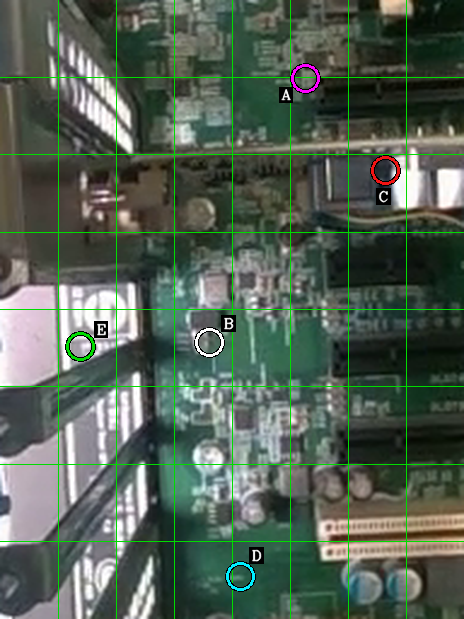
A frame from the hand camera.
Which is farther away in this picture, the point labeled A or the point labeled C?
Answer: point labeled A
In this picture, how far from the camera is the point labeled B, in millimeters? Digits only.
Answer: 231
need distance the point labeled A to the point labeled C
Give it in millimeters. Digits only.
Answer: 74
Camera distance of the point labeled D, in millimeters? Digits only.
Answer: 232
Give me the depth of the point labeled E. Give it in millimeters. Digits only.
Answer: 232
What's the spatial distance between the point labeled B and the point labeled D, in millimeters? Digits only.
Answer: 57
